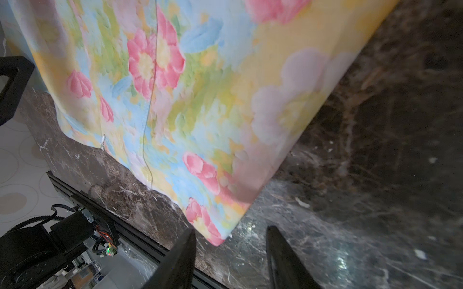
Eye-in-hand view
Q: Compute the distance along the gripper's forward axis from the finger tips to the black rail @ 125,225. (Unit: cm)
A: About 14.6 cm
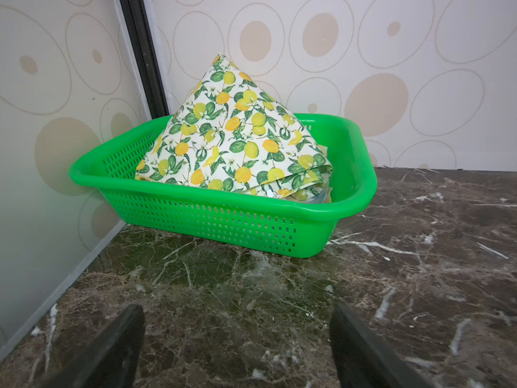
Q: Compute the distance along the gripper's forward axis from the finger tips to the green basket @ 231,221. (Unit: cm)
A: About 14.0 cm
